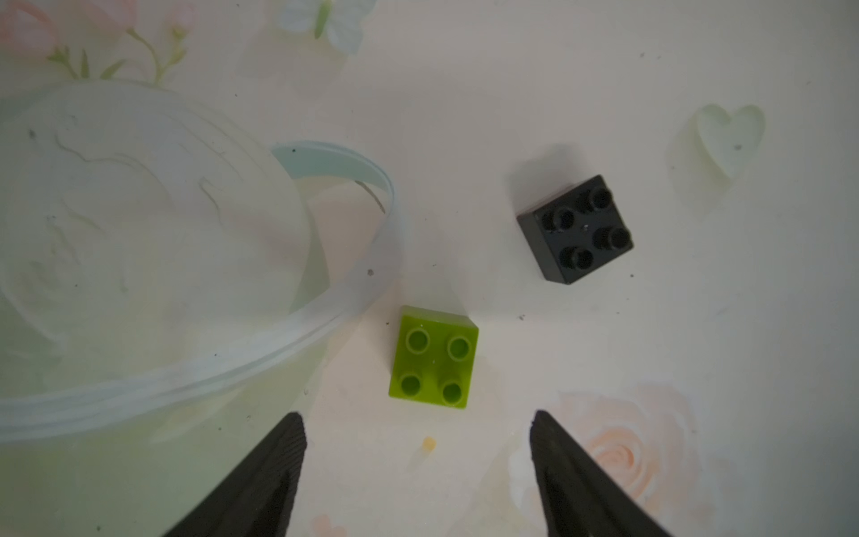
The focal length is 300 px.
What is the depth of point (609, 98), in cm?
14.6
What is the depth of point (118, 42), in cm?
13.5
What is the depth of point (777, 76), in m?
0.15
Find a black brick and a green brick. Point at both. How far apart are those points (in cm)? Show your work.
Black brick: at (576, 228), depth ≈ 12.6 cm
Green brick: at (434, 357), depth ≈ 12.4 cm
Offset across the image ≈ 7.8 cm
Depth offset = 12.6 − 12.4 = 0.2 cm
Total distance = √(offset across the image² + depth offset²) = √(7.8² + 0.2²) = 7.8 cm
